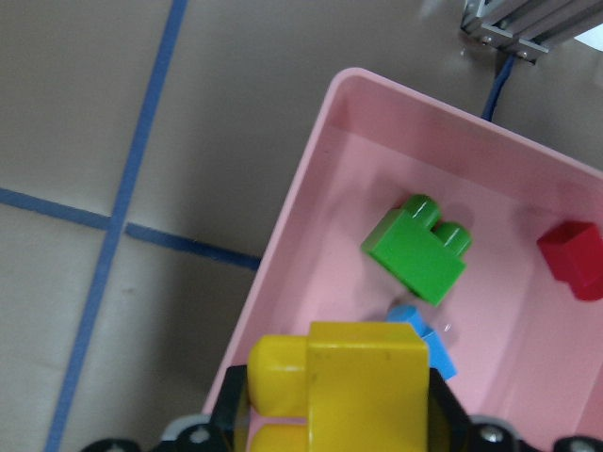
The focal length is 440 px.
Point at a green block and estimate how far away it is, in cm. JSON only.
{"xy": [419, 252], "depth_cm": 27.8}
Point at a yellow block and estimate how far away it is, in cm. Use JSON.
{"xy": [350, 390], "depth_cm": 13.8}
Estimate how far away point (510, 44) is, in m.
0.283
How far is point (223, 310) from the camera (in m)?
0.285
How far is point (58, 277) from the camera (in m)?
0.270
